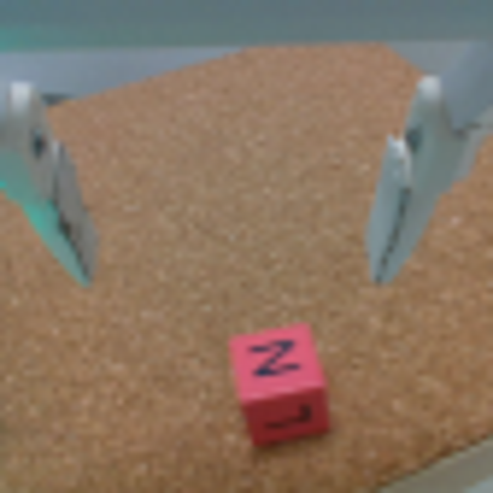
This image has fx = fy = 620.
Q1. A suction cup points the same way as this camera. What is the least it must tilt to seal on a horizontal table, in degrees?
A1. 48°

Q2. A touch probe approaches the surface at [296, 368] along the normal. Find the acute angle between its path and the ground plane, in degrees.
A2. 88°

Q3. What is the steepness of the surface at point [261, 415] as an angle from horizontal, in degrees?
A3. 89°

